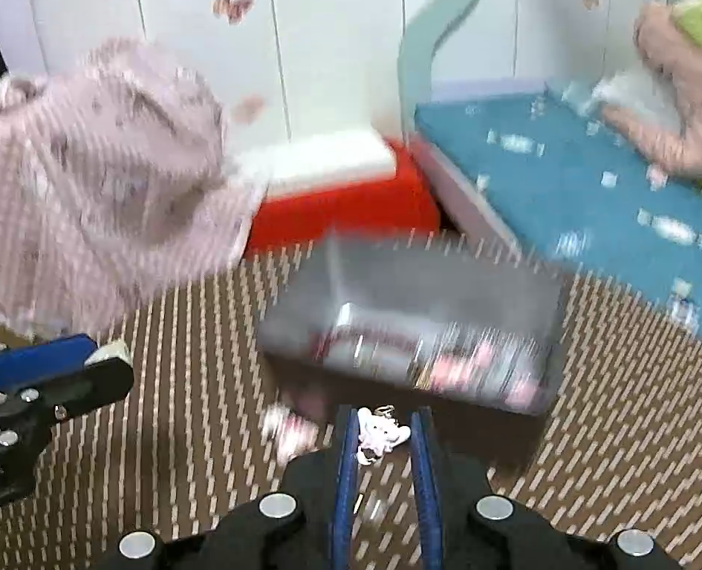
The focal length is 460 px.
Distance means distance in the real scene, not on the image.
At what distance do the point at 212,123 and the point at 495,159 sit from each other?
28.63 inches

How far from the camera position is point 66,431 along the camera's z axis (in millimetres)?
261

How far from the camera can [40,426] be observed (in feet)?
0.40

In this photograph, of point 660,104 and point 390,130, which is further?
point 390,130

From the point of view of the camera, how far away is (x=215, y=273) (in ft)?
1.24

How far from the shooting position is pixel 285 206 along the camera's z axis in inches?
47.50

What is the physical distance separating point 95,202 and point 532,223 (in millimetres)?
858

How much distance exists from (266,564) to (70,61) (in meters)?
1.55

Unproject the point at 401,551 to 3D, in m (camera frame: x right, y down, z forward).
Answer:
(0.022, 0.125, 0.189)

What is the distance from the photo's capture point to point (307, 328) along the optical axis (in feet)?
0.88

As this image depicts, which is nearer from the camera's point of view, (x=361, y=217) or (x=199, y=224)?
(x=199, y=224)

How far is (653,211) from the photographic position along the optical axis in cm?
86.9

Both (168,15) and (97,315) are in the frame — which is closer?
(97,315)

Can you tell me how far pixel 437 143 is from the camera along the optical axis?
49.17 inches

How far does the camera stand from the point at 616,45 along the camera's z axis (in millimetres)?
1362

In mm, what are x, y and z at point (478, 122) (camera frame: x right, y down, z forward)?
(375, -492, 1284)

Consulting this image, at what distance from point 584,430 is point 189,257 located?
1.05 m

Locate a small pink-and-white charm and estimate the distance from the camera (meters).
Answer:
[379, 439], 0.120 meters
